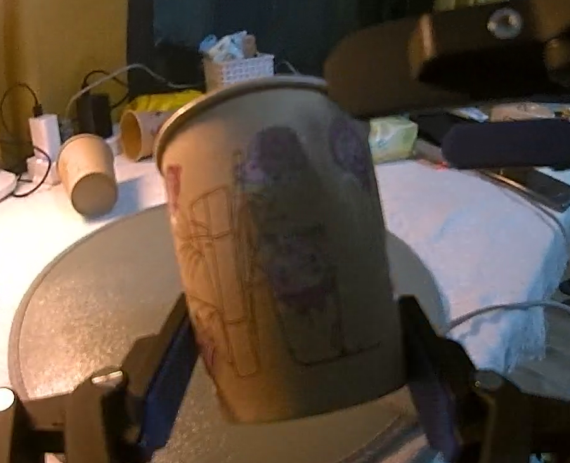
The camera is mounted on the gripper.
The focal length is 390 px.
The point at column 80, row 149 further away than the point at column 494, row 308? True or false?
true
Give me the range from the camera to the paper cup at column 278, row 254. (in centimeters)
approximately 8.5 cm
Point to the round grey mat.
column 94, row 304
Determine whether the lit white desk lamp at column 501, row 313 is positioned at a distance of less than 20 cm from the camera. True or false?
I don't see a lit white desk lamp.
